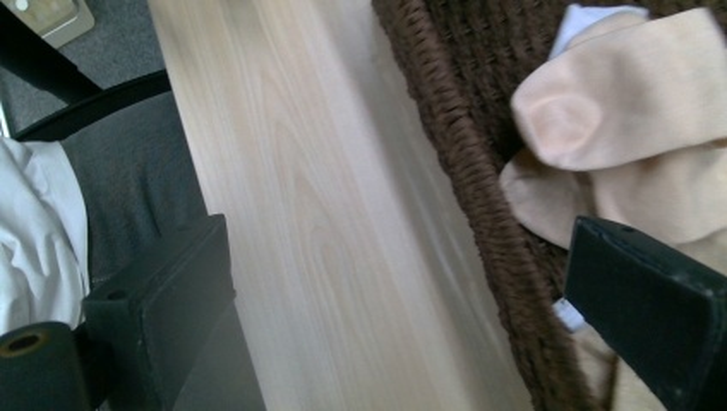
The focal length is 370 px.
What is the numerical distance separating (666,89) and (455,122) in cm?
12.5

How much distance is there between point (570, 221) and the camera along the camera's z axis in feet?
0.713

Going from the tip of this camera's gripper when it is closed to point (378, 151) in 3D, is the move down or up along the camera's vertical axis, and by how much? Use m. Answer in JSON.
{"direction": "up", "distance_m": 0.043}

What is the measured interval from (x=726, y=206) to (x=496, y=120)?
0.122 meters

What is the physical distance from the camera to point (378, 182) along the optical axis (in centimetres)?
24.9

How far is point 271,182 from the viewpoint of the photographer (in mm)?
261

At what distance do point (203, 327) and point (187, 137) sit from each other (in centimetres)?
23.2

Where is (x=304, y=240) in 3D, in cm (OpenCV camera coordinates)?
(-4.0, 2.4, 25.2)

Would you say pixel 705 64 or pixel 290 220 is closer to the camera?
pixel 705 64

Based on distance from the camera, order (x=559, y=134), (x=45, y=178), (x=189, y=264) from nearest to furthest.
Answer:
(x=189, y=264) < (x=559, y=134) < (x=45, y=178)

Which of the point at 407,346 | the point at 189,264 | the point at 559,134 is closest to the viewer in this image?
the point at 189,264

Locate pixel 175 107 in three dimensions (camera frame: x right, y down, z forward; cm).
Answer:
(-19.1, -10.0, 37.9)

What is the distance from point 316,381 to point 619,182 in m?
0.213

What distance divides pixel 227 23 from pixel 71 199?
228 mm

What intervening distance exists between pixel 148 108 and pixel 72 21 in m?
1.014

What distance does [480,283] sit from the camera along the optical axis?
230 millimetres

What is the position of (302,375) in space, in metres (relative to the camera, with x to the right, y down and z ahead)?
(-0.039, 0.111, 0.241)

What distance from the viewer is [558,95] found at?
0.214 m

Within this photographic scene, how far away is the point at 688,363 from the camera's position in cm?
6.3

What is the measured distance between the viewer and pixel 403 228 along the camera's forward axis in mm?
242

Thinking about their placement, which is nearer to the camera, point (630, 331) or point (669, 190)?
point (630, 331)

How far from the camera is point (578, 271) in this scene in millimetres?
91

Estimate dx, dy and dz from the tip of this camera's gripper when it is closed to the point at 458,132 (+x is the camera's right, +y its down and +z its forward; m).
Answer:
(0.026, -0.033, 0.022)

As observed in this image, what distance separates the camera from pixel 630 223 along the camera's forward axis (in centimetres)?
19.3

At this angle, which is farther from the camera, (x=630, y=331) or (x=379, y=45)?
(x=379, y=45)

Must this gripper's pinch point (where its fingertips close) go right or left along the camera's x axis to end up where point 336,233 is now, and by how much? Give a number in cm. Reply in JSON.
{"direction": "left", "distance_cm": 2.6}

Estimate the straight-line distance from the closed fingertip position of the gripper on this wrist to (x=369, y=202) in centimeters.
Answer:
13.6
